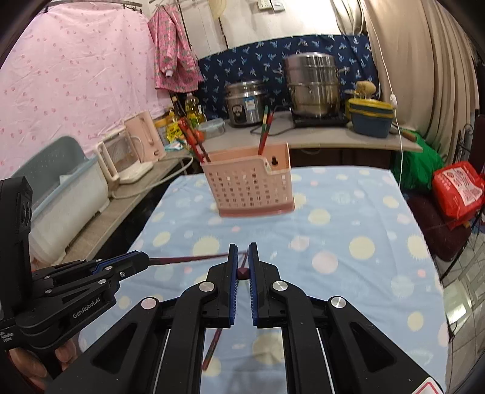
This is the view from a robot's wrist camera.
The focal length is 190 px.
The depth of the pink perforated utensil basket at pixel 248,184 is 0.397 meters.
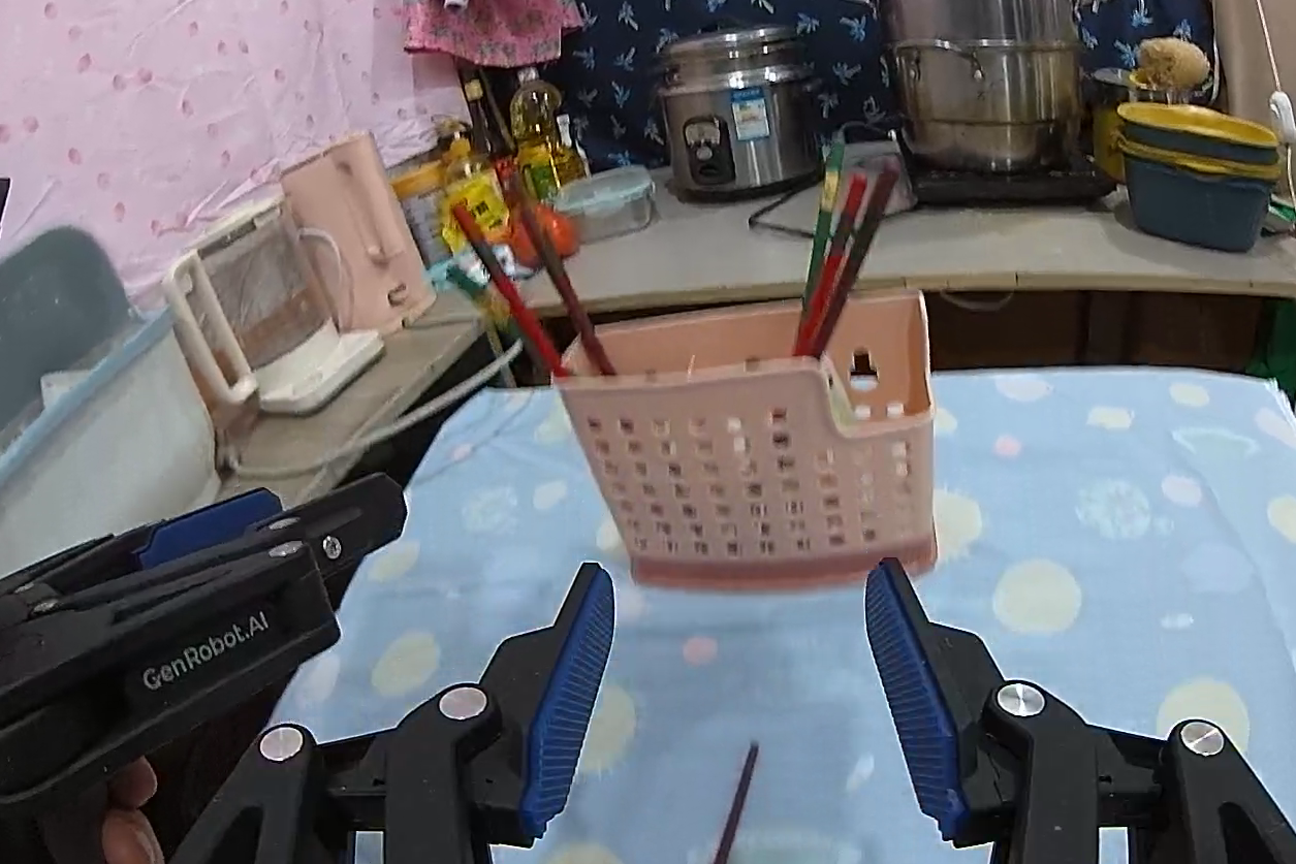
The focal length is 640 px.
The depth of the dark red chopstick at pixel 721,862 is 0.231 meters.
